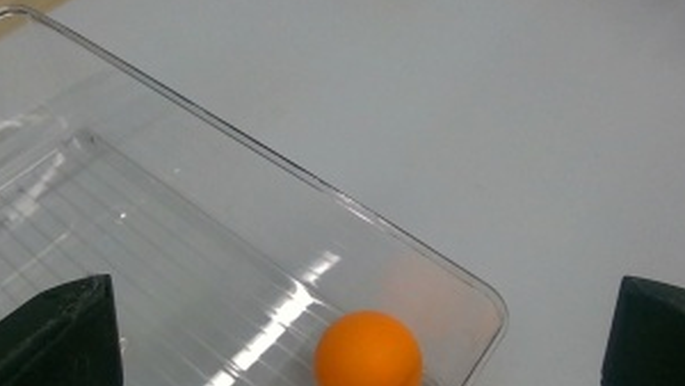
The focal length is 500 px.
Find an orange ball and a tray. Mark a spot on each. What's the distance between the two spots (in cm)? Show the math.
Orange ball: pixel (368, 368), depth ≈ 17.5 cm
Tray: pixel (33, 174), depth ≈ 28.0 cm
Gap across the image ≈ 20.0 cm
Depth gap = 28.0 - 17.5 = 10.5 cm
Distance = √(gap across the image² + depth gap²) = √(20.0² + 10.5²) = 22.6 cm
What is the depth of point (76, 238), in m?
0.26
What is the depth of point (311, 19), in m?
0.35
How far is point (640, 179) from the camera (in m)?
0.27
